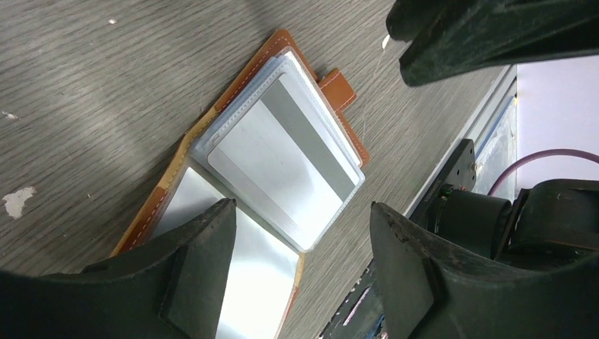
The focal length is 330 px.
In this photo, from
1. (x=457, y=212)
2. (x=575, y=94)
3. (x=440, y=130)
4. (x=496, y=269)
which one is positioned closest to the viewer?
(x=496, y=269)

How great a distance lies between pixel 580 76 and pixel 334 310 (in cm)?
48.1

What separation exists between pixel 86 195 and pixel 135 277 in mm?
74

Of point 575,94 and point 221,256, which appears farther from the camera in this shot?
point 575,94

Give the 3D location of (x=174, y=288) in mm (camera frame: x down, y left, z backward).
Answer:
(29, 30, -81)

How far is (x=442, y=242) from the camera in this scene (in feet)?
0.301

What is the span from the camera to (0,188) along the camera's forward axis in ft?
0.342

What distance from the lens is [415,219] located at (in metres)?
0.310

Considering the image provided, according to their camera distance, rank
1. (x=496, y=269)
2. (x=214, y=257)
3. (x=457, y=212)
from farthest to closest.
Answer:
(x=457, y=212), (x=214, y=257), (x=496, y=269)

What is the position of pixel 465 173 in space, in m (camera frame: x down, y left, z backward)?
(0.004, -0.190, -0.376)

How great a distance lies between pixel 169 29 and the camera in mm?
132

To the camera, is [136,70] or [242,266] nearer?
[136,70]

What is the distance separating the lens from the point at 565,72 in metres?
0.462

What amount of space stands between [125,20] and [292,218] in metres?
0.113

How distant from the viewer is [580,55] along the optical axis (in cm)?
10.1

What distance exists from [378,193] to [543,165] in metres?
0.459

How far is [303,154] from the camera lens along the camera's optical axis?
16.8 cm

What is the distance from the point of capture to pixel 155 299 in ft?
0.233

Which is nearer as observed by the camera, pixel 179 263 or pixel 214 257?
pixel 179 263

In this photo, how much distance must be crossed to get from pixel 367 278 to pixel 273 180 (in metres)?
0.159

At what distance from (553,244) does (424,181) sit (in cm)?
11.6

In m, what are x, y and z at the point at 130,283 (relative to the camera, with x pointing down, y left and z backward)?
(0.021, 0.031, -0.061)

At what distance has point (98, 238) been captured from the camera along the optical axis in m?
0.126
